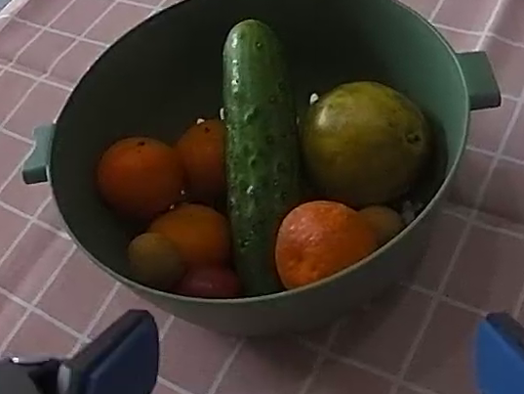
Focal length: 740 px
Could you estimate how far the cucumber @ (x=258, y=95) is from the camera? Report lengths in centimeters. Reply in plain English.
About 35.6 cm.
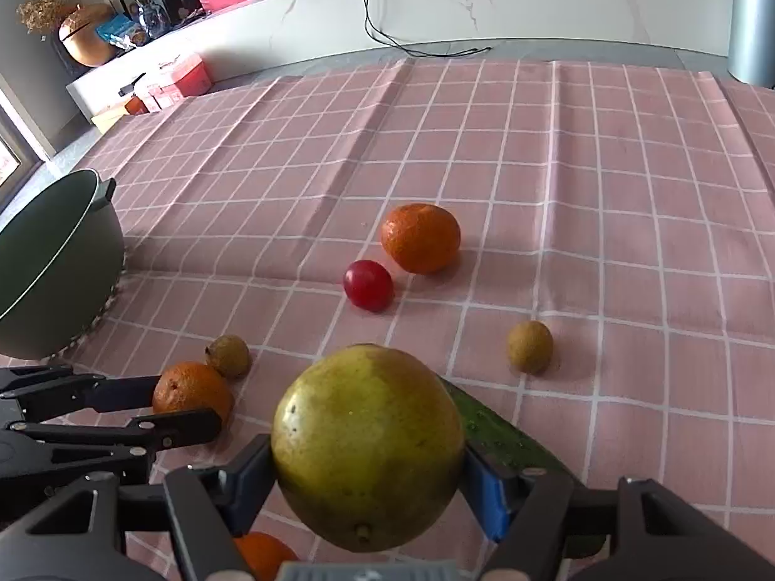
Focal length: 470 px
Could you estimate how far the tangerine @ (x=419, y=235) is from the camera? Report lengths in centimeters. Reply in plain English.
About 26.0 cm.
